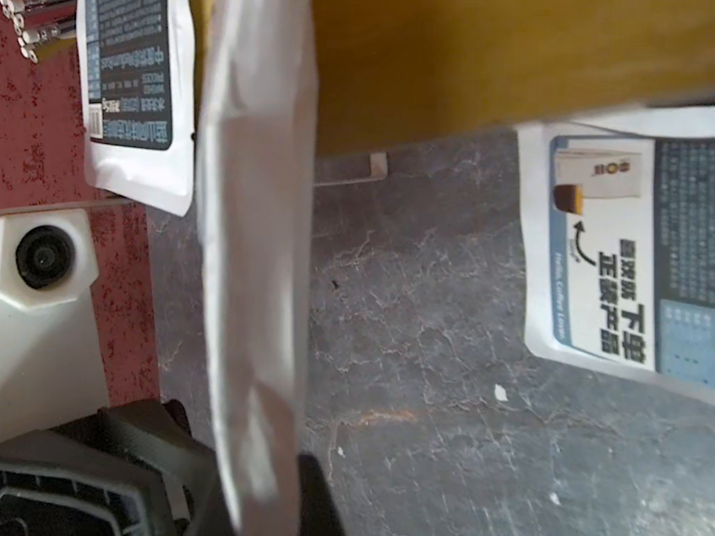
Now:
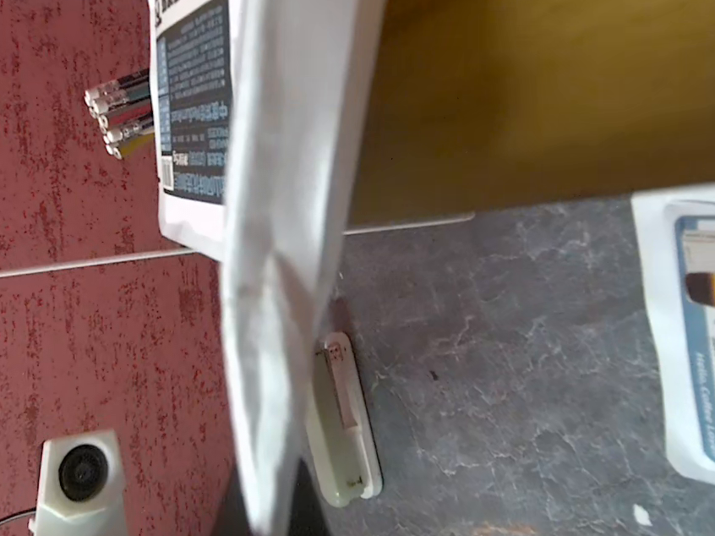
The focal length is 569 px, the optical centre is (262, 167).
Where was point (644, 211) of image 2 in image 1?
[527, 133]
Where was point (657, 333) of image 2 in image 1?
[527, 239]
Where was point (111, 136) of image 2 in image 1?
[27, 37]
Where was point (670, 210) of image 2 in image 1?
[548, 132]
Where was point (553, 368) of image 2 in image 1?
[440, 273]
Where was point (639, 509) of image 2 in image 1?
[498, 388]
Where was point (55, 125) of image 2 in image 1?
out of view
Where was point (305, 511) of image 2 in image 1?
on the gripper
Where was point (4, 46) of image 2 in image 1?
out of view
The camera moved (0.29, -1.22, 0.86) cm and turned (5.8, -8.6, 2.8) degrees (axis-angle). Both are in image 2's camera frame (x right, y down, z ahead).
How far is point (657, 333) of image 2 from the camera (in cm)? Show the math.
Same point in image 1: (527, 239)
Lens distortion: small, but non-square pixels can throw off triangulation
Depth by eye ≈ 21.1 cm
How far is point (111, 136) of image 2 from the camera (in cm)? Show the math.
Same point in image 1: (27, 37)
Lens distortion: small, but non-square pixels can throw off triangulation
Depth by eye ≈ 32.6 cm
